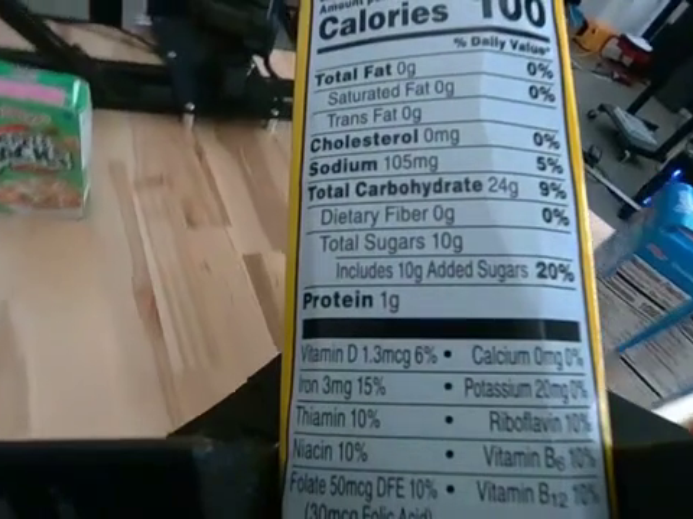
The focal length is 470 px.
Between the point at <267, 353> and the point at <641, 156>, the more distant from the lens is the point at <641, 156>.
Looking through the camera, the point at <547, 265> is about 6.3 cm away.
The Euclidean distance from the point at <533, 310> to the point at <267, 353> measures 37.2 cm.
